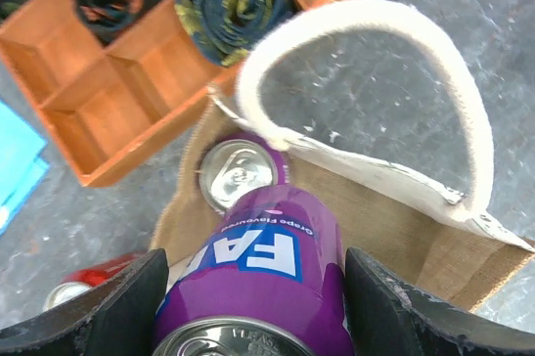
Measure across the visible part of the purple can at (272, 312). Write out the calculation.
Actual size ≈ 5.4 cm
Edge pixels: (157, 312), (344, 312)
Size in the image = 344 − 157 = 187 px
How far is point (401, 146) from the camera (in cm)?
35.7
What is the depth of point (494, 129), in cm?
34.4
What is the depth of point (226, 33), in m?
0.335
